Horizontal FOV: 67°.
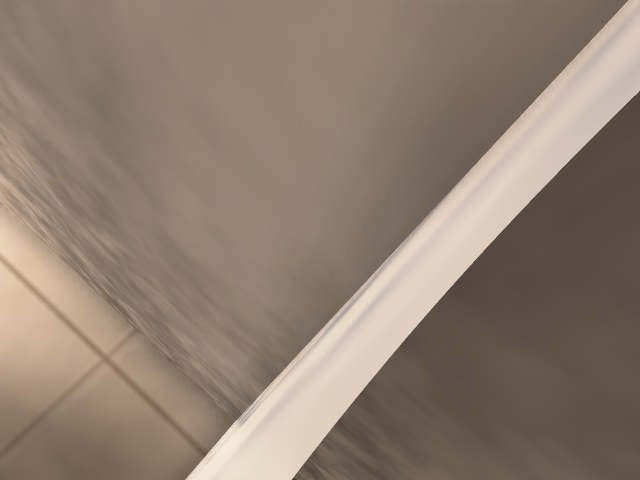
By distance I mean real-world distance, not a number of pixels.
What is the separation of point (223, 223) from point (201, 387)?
461 mm

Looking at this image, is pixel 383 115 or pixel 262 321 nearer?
pixel 383 115

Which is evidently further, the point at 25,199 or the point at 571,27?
the point at 25,199

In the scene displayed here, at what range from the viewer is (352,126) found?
0.11 meters

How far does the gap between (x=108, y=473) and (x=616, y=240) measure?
2.141 ft

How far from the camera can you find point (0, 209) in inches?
27.13

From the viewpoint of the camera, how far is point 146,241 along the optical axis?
0.987ft

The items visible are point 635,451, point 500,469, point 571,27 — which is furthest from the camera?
point 500,469

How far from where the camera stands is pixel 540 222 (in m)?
0.10

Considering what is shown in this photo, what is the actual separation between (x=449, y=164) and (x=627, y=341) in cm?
5.2

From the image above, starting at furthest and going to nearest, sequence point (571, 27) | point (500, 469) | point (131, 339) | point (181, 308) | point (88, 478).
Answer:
point (131, 339) → point (88, 478) → point (181, 308) → point (500, 469) → point (571, 27)

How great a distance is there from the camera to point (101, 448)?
0.60 meters

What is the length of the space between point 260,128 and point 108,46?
0.07 metres

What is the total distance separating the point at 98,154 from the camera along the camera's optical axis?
0.25m

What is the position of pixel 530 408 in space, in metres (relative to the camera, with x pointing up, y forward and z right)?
(-0.049, 0.142, 0.061)

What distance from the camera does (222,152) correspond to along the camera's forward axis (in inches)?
6.29

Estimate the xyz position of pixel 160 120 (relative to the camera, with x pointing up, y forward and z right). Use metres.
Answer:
(0.043, 0.174, -0.057)

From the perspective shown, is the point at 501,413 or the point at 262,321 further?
the point at 262,321

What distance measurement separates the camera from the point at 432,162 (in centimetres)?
10.3

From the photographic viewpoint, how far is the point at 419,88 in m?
0.09

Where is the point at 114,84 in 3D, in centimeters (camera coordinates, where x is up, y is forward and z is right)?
(5.7, 17.9, -7.5)

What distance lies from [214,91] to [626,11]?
0.359 ft

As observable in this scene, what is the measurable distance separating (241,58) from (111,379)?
0.61 m
